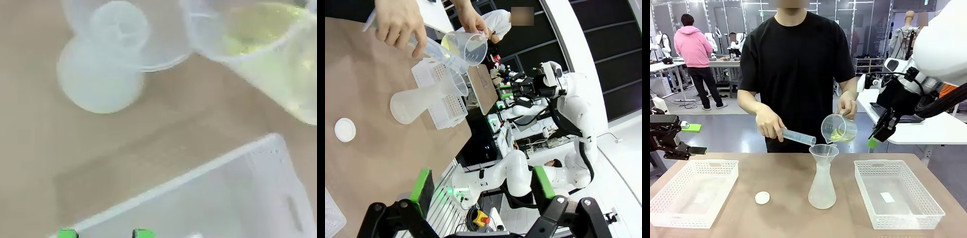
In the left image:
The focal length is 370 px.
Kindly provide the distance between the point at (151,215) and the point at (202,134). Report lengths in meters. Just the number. 0.122
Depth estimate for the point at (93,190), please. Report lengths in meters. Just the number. 0.435
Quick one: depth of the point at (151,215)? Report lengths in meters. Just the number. 0.449
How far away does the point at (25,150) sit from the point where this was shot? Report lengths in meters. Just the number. 0.420
